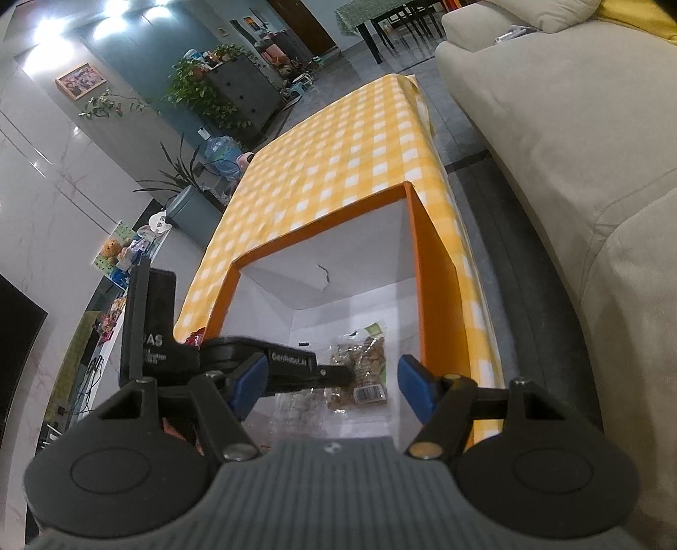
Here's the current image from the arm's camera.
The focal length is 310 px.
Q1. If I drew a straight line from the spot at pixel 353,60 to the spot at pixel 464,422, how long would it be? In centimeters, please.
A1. Around 444.3 cm.

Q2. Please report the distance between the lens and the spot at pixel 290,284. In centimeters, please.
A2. The camera is 36.0 cm from the spot at pixel 290,284.

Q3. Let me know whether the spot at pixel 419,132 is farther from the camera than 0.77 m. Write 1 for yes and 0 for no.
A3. 0

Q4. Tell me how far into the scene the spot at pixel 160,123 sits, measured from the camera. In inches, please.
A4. Depth: 84.7 in.

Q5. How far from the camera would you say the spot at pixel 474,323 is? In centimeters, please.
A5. About 26.6 cm.

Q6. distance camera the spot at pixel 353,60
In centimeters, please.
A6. Roughly 337.4 cm from the viewpoint.

